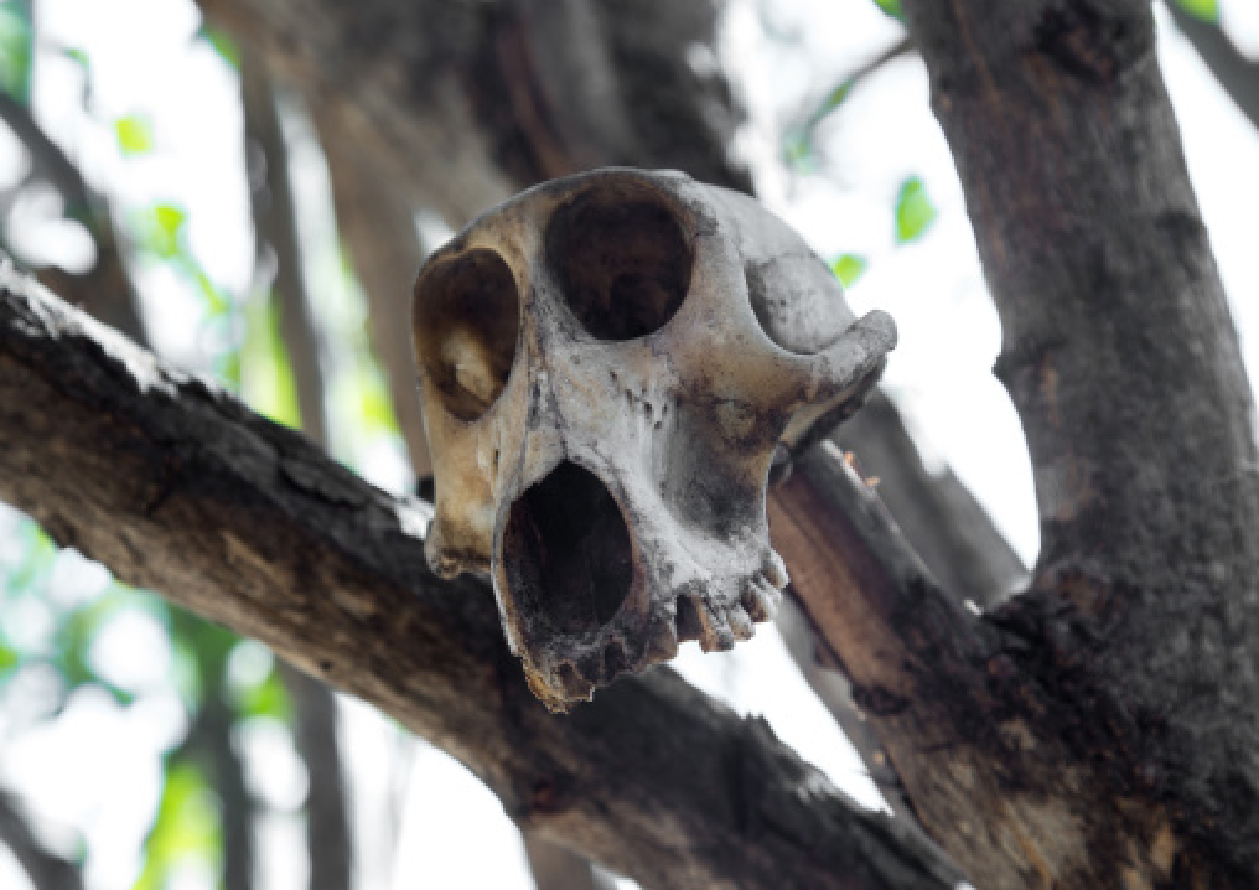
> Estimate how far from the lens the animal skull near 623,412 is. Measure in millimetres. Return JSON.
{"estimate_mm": 349}
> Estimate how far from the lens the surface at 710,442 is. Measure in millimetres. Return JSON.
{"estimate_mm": 361}
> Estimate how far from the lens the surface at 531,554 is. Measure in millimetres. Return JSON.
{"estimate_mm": 346}
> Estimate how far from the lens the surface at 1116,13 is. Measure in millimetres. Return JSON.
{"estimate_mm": 434}
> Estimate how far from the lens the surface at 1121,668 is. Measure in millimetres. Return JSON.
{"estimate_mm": 392}
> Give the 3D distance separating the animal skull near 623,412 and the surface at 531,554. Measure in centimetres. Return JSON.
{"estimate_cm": 2.8}
